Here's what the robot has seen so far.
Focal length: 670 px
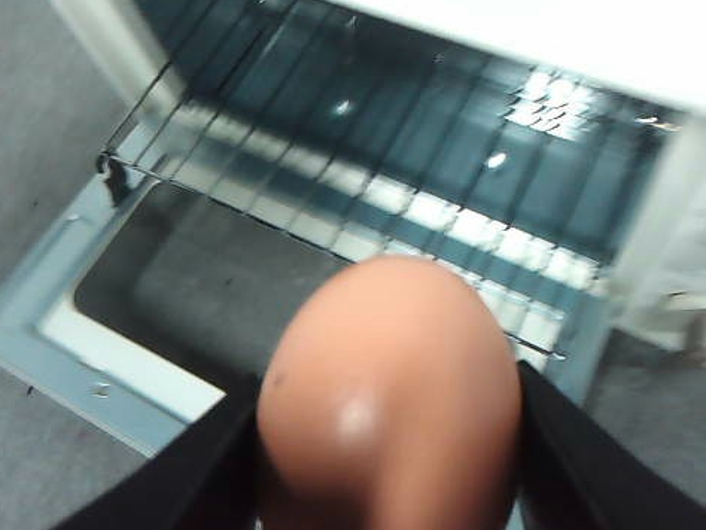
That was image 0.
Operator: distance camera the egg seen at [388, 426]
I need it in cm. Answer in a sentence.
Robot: The scene depth at the egg seen at [388, 426] is 9.0 cm.
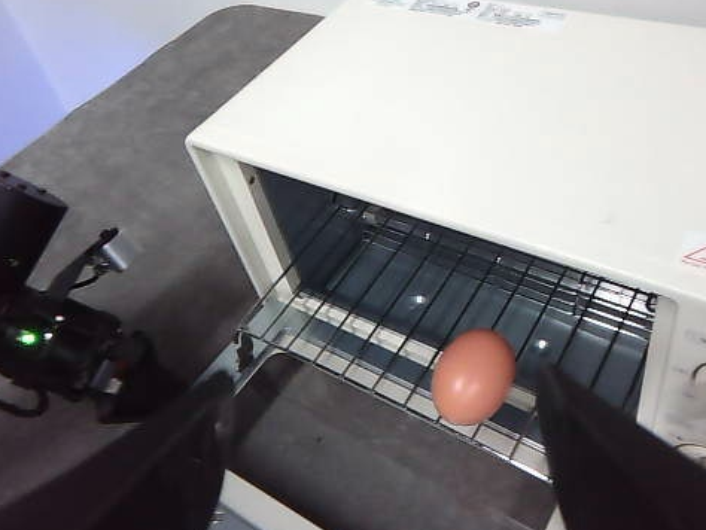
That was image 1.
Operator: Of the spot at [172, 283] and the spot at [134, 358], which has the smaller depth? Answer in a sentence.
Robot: Of the spot at [172, 283] and the spot at [134, 358], the one in front from the camera's view is the spot at [134, 358].
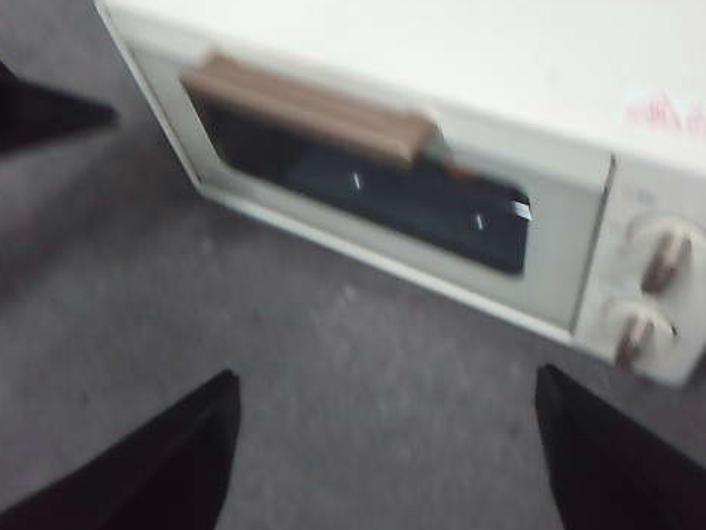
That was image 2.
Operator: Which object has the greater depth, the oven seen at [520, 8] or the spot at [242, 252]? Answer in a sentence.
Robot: Ranking the oven seen at [520, 8] and the spot at [242, 252] by depth, the farther comes out as the spot at [242, 252].
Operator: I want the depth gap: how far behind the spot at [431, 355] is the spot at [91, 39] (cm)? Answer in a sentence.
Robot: Measured from the camera, the spot at [91, 39] sits behind the spot at [431, 355] by 24.6 cm.
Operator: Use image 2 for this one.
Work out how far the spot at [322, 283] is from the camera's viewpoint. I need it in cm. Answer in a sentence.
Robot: The spot at [322, 283] lies at roughly 48.7 cm from the camera.
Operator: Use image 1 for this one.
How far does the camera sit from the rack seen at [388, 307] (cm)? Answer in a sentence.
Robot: From the lens, the rack seen at [388, 307] is about 52.8 cm away.
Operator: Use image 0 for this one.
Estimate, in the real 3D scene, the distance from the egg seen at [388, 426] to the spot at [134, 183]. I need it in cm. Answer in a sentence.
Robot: The vector from the egg seen at [388, 426] to the spot at [134, 183] has a length of 38.2 cm.
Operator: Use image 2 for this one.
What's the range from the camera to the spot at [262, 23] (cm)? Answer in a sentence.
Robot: Along the camera's viewing axis, the spot at [262, 23] is 33.6 cm out.
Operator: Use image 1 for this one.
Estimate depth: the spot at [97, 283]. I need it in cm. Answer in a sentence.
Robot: Measured from the camera, the spot at [97, 283] is 64.5 cm away.
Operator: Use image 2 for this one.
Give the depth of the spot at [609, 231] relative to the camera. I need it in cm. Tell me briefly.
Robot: The spot at [609, 231] sits 30.1 cm from the camera.
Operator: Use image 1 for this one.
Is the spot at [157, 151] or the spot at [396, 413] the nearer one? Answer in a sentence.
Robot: When the spot at [157, 151] and the spot at [396, 413] are compared by distance to the camera, the closer is the spot at [396, 413].
